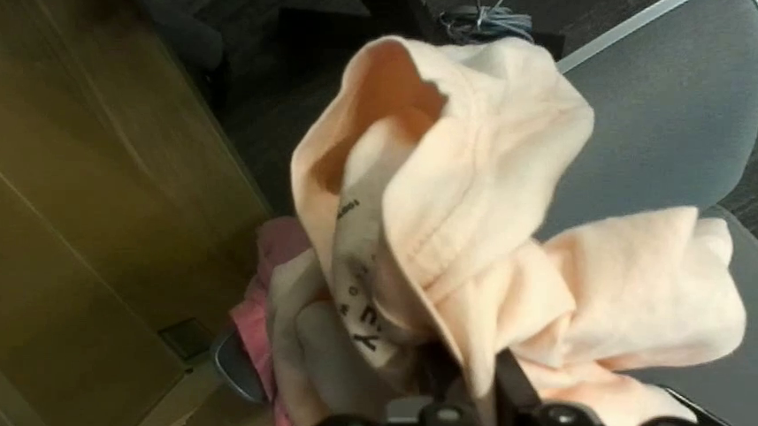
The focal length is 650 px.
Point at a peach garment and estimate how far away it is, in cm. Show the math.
Pixel: (437, 151)
Edges: (307, 233), (730, 240)
Size in the image = √((730 - 307)² + (240 - 233)²) = 423 px
Actual size ≈ 11.3 cm
Distance from the camera = focal length · actual size / size in the image = 650 · 11.3 / 423 = 17.4 cm
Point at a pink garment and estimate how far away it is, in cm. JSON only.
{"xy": [283, 241], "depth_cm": 47.7}
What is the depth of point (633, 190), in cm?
48.3
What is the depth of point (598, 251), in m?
0.169
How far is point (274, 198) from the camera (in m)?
1.575
